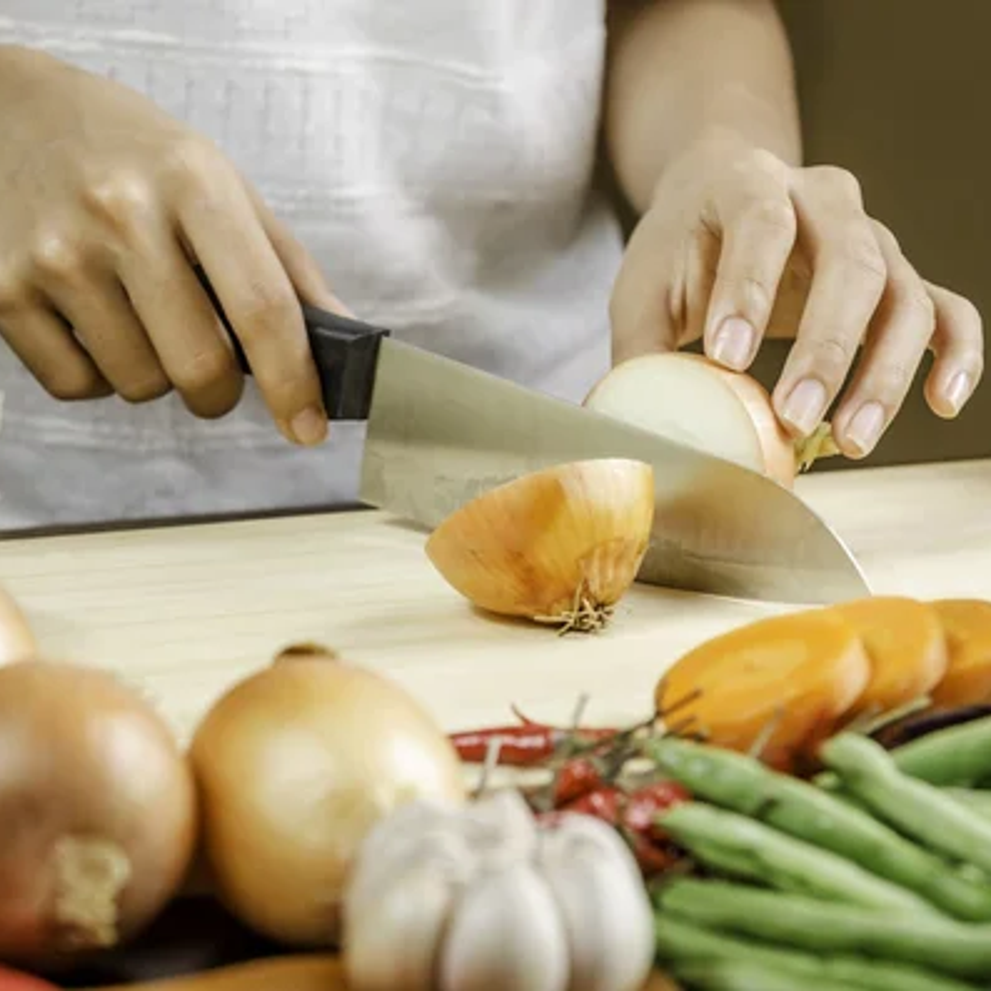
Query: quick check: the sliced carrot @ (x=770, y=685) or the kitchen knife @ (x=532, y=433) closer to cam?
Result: The sliced carrot.
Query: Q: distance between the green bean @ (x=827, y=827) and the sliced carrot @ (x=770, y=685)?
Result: 9 cm.
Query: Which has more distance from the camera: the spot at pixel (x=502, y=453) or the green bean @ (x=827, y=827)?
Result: The spot at pixel (x=502, y=453).
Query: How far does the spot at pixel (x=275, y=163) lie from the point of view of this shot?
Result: 112 cm.
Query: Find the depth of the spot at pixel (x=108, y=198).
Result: 93 cm.
